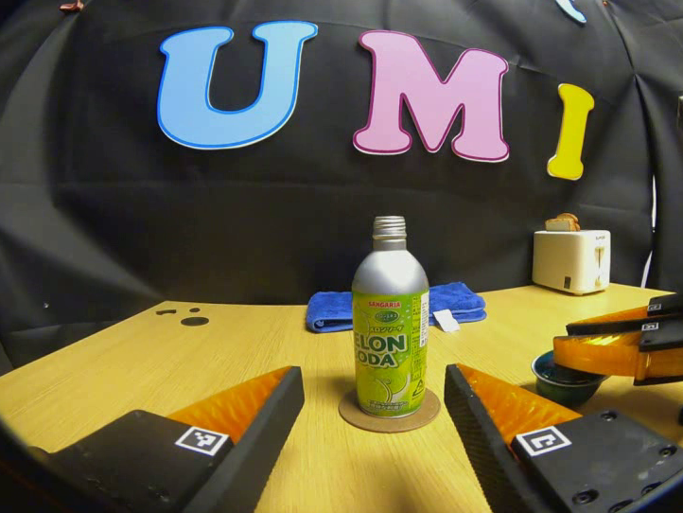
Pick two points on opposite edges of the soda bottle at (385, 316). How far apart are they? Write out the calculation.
Real size ≈ 5.9 cm
Edge pixels: (353, 316), (428, 316)
Apparent size = 428 − 353 = 75 px
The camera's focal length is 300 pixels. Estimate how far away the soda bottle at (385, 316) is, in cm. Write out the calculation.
Distance from the camera = focal length × real size ÷ apparent size = 300 × 5.9 ÷ 75 = 23.6 cm
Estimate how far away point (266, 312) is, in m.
0.541
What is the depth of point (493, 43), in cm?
56.6
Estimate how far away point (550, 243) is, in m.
0.648
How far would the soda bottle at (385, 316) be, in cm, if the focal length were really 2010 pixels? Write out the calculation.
Distance from the camera = focal length × real size ÷ apparent size = 2010 × 5.9 ÷ 75 = 158.1 cm
